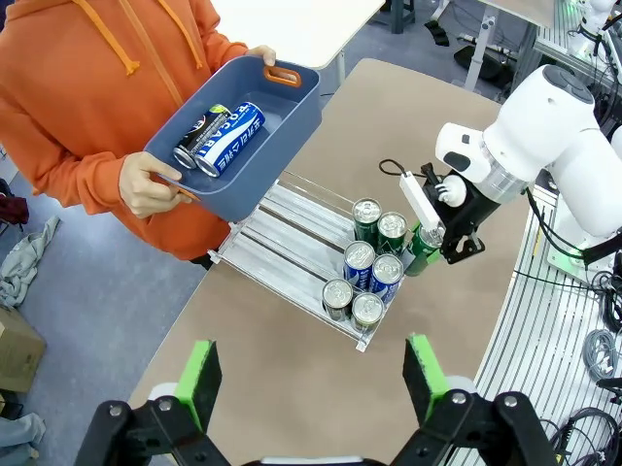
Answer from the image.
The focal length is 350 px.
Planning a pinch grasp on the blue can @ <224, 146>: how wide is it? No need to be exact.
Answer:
50 millimeters
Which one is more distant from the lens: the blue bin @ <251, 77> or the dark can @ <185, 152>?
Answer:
The blue bin
